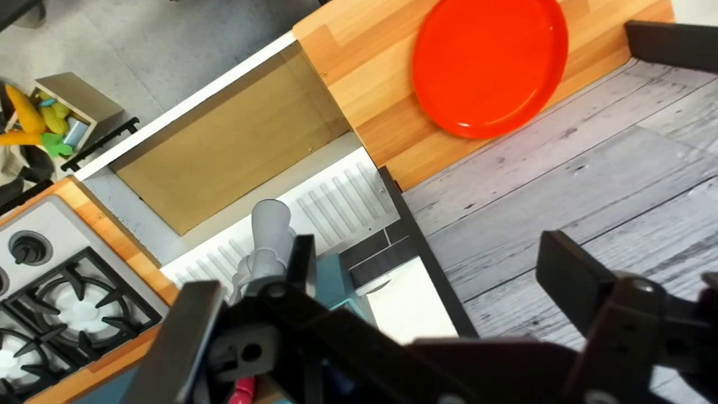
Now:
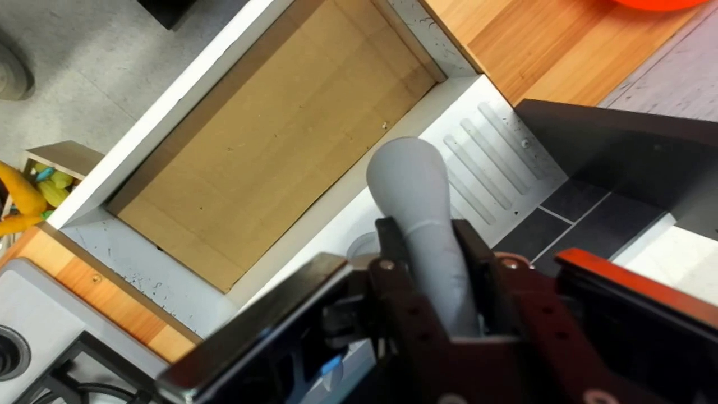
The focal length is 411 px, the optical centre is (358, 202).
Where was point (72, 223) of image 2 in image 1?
[89, 177]
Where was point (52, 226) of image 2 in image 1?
[77, 179]
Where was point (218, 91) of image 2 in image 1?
[199, 106]
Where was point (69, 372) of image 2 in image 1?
[76, 268]
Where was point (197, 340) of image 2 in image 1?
[158, 266]
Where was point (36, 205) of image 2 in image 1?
[37, 127]
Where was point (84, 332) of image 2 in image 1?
[88, 247]
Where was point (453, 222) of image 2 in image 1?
[288, 245]
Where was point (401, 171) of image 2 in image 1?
[272, 216]
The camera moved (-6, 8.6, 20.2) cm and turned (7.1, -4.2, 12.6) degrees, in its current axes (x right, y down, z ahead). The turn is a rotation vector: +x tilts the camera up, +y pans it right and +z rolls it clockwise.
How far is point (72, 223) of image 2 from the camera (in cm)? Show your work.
Same point in image 1: (89, 177)
Lens distortion: small
With the camera's turn undone = (89, 177) rotated by (-7.1, 4.2, -12.6) degrees = (134, 282)
Parallax in x = 134 - 72 = 62 px
Pixels from centre = 134 - 358 = -224 px
Depth = (focal length * move right - pixels from centre * move ahead) / parallax = (411 * (-6) - (-224) * 20.2) / 62 = (-2466 - (-4524.8)) / 62 = 2058.8 / 62 = 33.2 cm
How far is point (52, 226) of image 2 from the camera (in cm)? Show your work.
Same point in image 1: (77, 179)
Lens distortion: small
With the camera's turn undone = (77, 179) rotated by (-7.1, 4.2, -12.6) degrees = (124, 286)
Parallax in x = 124 - 52 = 72 px
Pixels from centre = 124 - 358 = -234 px
Depth = (focal length * move right - pixels from centre * move ahead) / parallax = (411 * (-6) - (-234) * 20.2) / 72 = (-2466 - (-4726.8)) / 72 = 2260.8 / 72 = 31.4 cm
